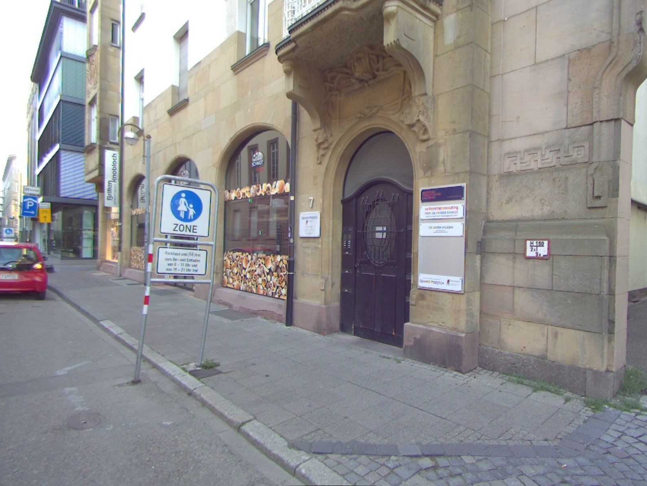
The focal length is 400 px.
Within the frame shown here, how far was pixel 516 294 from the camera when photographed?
4.25m

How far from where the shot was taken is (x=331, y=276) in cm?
642

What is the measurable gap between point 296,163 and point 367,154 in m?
1.27

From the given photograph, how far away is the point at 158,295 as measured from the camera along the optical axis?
398 inches

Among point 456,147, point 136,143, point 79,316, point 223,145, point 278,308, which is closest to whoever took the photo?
point 456,147

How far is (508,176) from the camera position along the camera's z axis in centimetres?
444

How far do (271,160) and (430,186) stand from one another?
7814 millimetres

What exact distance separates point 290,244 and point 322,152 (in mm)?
1586

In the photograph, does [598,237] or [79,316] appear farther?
[79,316]

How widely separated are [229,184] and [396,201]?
536 cm

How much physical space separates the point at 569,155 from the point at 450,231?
4.55 ft

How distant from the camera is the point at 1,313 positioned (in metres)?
8.13

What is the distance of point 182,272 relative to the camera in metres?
4.84

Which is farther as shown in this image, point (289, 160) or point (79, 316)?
point (79, 316)

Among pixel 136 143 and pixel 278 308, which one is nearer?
pixel 278 308

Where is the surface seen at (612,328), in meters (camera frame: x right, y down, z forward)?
(4.45, 1.26, 5.99)

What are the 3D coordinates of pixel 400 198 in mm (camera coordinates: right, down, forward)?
(1082, -591, 5526)

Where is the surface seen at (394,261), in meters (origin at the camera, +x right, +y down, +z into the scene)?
(1.00, 0.26, 5.60)

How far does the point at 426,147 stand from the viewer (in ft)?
16.0

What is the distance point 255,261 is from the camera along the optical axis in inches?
331

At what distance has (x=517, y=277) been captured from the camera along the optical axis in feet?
14.0

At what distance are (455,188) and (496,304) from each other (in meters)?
1.35

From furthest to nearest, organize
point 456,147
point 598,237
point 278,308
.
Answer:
point 278,308 > point 456,147 > point 598,237
